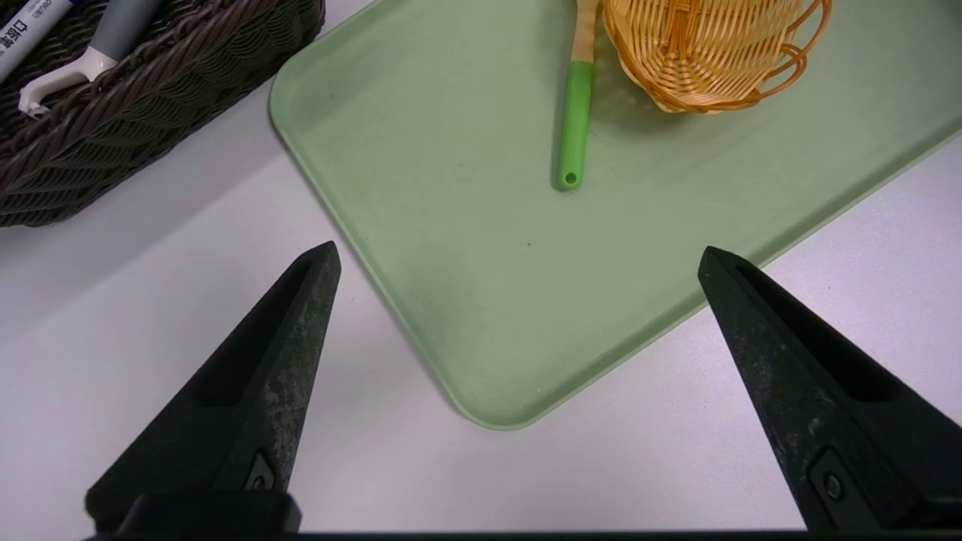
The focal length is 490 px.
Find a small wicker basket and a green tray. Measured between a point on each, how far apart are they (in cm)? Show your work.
Small wicker basket: at (706, 49), depth ≈ 27.7 cm
Green tray: at (532, 276), depth ≈ 29.3 cm
Gap across the image ≈ 16.4 cm
Depth gap = 29.3 − 27.7 = 1.6 cm
Total distance = √(gap across the image² + depth gap²) = √(16.4² + 1.6²) = 16.5 cm
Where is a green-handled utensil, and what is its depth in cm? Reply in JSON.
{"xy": [582, 49], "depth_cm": 28.8}
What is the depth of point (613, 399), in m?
0.285
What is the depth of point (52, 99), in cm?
30.9
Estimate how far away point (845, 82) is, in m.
0.289
